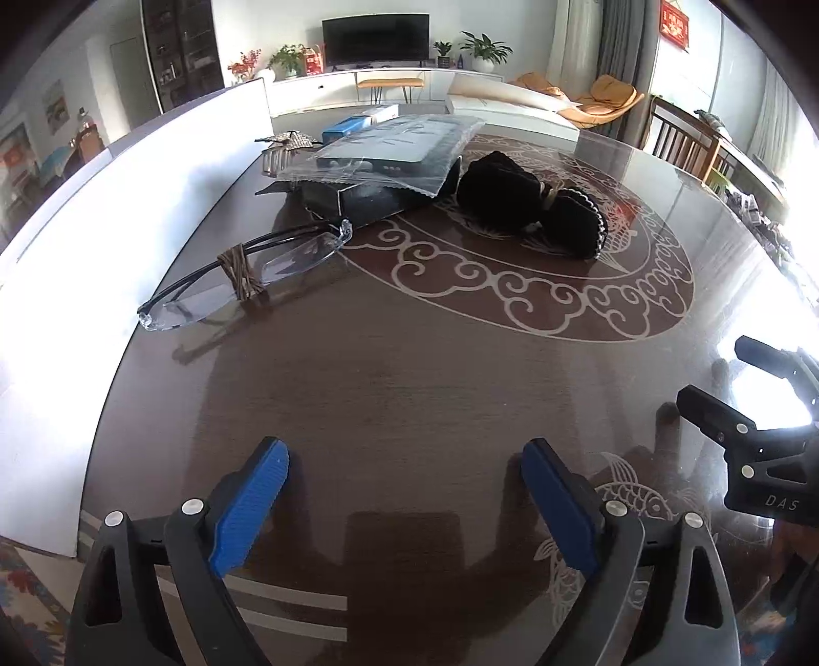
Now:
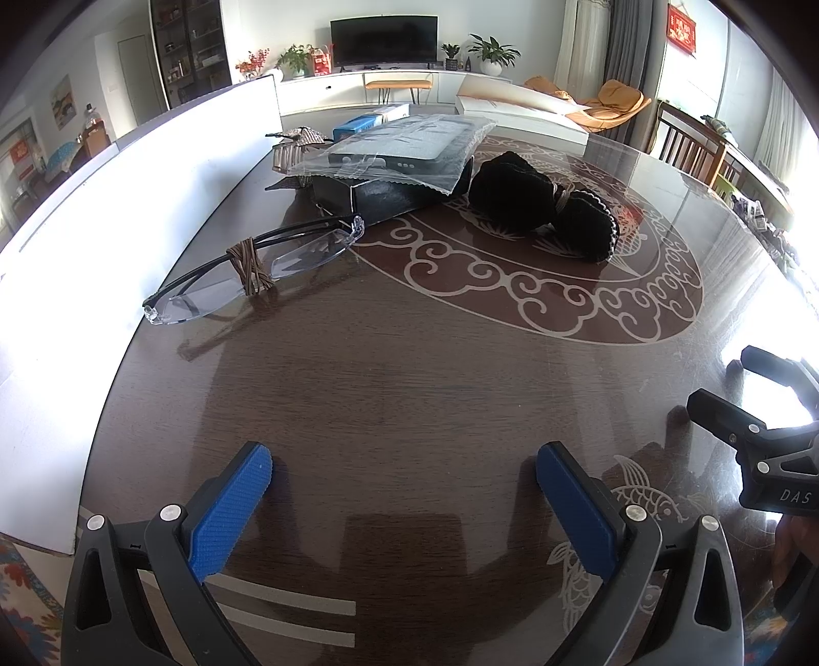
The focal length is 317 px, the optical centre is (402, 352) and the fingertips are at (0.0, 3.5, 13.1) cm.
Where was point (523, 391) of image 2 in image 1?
[508, 389]
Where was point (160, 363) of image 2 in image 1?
[156, 368]
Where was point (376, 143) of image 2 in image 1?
[364, 146]
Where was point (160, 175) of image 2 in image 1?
[151, 184]
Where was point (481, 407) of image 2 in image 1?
[466, 405]
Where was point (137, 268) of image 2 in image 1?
[131, 275]
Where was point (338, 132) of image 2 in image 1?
[327, 135]
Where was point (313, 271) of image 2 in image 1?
[302, 275]
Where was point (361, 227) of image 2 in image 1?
[349, 230]
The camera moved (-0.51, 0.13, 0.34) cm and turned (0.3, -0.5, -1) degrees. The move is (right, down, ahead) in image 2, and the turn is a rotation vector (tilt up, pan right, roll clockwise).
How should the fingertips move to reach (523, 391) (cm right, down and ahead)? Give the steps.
Same point in image 1: (508, 389)
Lens distortion: too large to triangulate
Depth by eye: about 13.3 cm
Right of the camera: about 5.4 cm
Down from the camera: about 1.7 cm
From the fingertips = (right, down, depth) - fingertips = (5.4, 1.7, 13.3) - (0.0, 3.5, 13.1) = (5.4, -1.8, 0.2) cm
Would closing now pinch that exact spot? no
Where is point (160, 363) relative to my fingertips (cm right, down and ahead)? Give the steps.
Same point in image 1: (156, 368)
Lens distortion: too large to triangulate
Depth by eye: about 14.1 cm
Right of the camera: about -13.7 cm
Down from the camera: about 0.6 cm
From the fingertips = (right, down, depth) - fingertips = (-13.7, 0.6, 14.1) - (0.0, 3.5, 13.1) = (-13.7, -2.9, 1.0) cm
Would closing now pinch that exact spot? no
